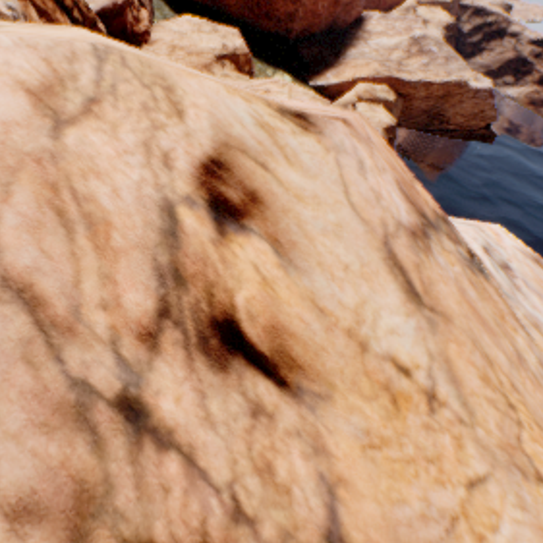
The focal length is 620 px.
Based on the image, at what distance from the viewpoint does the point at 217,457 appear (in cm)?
385

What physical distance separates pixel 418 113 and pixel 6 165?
270 feet

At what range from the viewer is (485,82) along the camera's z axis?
8260 cm

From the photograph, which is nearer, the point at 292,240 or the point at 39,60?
the point at 39,60

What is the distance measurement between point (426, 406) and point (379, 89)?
74611 mm

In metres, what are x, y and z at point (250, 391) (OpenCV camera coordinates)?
(-0.18, 0.85, 4.52)

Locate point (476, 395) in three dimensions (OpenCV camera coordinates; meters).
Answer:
(1.92, 1.21, 6.68)

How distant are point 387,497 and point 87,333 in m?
2.44

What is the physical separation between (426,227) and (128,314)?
5734mm

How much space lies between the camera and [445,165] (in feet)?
258

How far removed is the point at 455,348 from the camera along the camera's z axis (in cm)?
695

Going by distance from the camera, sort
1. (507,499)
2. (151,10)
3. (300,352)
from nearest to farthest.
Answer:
(300,352) < (507,499) < (151,10)

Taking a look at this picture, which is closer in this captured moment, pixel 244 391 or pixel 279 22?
pixel 244 391

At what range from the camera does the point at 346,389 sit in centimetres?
536

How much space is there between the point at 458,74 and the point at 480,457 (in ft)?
287

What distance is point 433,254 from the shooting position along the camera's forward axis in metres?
8.39

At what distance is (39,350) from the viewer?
351 centimetres

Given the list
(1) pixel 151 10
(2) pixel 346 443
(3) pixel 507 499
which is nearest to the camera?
(2) pixel 346 443

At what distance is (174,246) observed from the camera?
4.92 m

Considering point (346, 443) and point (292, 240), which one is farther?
point (292, 240)

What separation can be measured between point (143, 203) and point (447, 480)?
3.27 metres

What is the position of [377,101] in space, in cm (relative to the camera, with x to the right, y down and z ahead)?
(1142, -1967, 7518)

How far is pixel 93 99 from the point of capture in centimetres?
528
